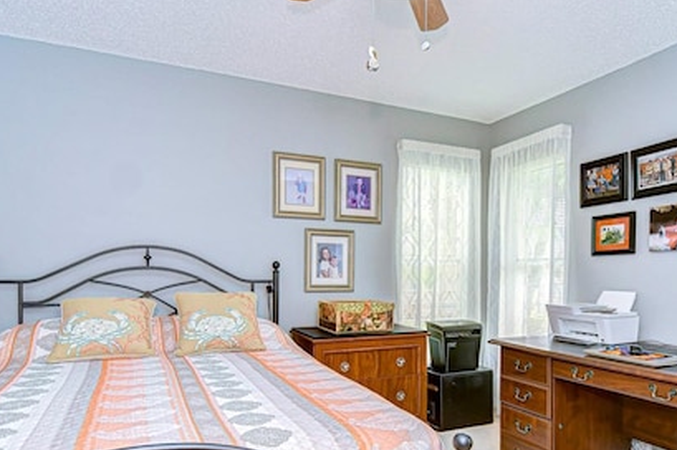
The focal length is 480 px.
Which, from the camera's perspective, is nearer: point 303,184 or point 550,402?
point 550,402

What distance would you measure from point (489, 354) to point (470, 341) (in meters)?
0.45

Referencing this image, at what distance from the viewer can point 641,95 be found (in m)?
2.82

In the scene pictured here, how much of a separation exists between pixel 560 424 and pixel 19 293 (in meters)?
3.19

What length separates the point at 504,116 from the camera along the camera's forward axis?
4131 mm

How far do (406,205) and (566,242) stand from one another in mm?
1295

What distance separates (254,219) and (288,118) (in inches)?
31.3

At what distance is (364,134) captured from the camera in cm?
393

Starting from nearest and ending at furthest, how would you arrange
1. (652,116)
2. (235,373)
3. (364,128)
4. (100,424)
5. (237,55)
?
(100,424)
(235,373)
(652,116)
(237,55)
(364,128)

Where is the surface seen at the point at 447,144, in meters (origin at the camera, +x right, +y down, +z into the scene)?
(0.97, -0.69, 4.17)

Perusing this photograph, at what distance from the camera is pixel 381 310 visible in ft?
11.2

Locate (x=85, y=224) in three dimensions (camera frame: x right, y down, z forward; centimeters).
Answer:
(-154, 1, 325)

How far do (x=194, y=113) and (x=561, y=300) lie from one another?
287 centimetres

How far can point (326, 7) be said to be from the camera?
2.60 metres

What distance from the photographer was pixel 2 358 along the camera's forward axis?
101 inches

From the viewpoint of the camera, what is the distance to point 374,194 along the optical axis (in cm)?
390

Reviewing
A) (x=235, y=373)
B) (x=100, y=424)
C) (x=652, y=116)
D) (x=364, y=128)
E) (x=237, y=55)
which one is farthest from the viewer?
(x=364, y=128)

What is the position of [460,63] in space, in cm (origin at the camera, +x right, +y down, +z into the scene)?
(81, -104, 315)

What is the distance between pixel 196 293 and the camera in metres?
3.12

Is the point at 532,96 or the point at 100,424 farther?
the point at 532,96

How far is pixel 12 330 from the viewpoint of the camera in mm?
2760

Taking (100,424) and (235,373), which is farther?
(235,373)

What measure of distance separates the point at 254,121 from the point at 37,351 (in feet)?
6.38
